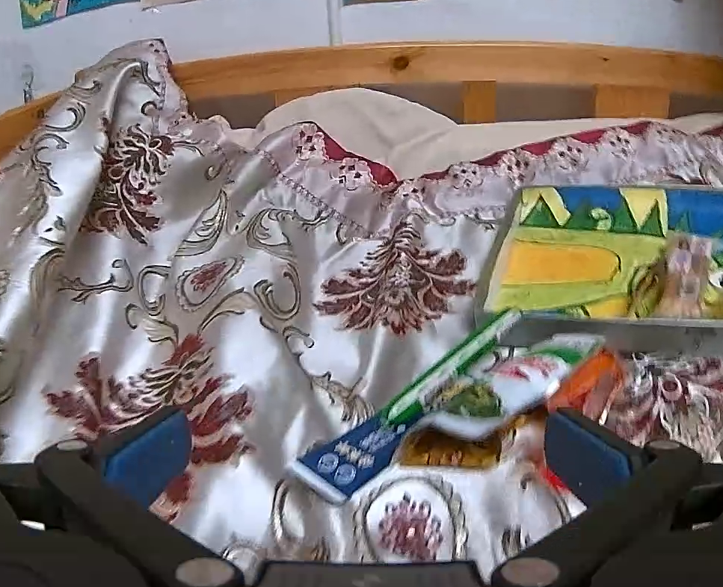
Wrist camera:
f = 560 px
Give the depth of the spot at (152, 78) relative to the camera. -> 61.1 centimeters
Could you work out the distance between the spot at (530, 325) and the spot at (515, 114)? -> 41.3 centimeters
How far is the spot at (405, 301) from where the picture was taken? -> 47.4 centimeters
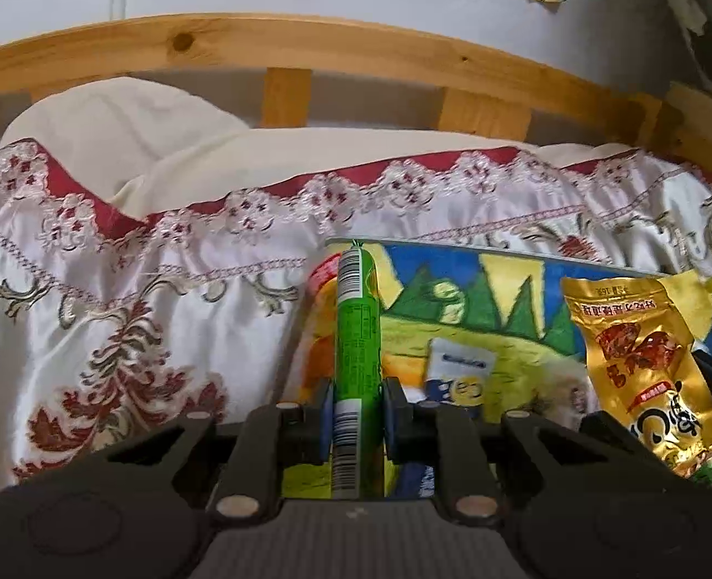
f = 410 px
Give the depth of the spot at (244, 75) relative to the camera. -> 34.9 centimeters
Could you work out the distance between the spot at (431, 279) and the spot at (230, 391)? -> 16.9 centimeters
How far is the spot at (554, 478) from where the picture was taken? -> 6.2 centimeters
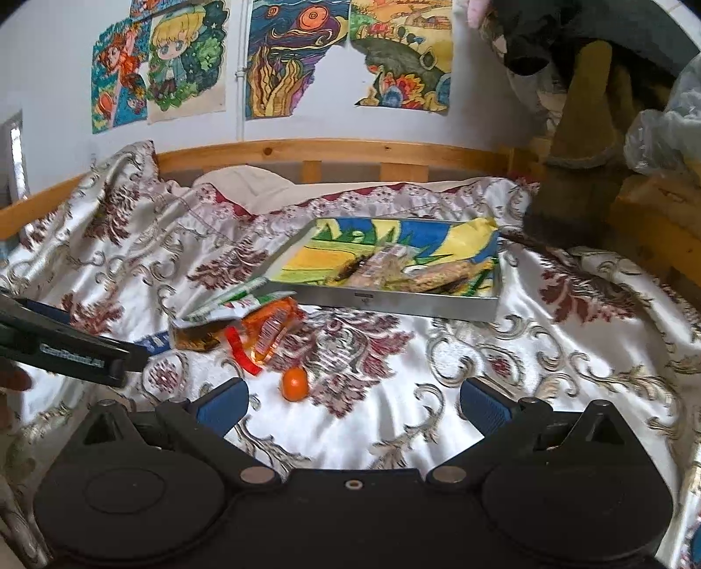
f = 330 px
Give the depth of the spot at (191, 474) relative to the camera. -> 5.0 centimeters
Could you work out the distance between the spot at (191, 474) and the spot at (196, 357)? -> 31.9 centimeters
How far is the spot at (297, 383) from where the picture was taken? -> 31.3 centimeters
